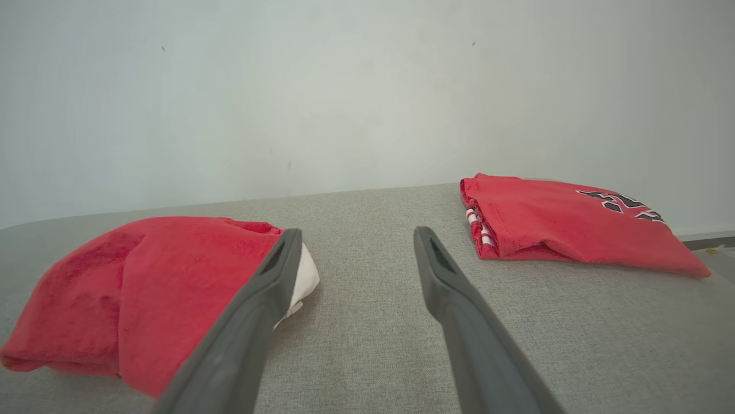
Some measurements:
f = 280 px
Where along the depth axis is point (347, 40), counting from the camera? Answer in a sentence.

Its depth is about 0.505 m.

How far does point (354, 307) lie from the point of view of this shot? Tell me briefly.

Estimated at 0.230 m.

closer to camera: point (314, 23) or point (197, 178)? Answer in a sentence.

The closer one is point (314, 23).

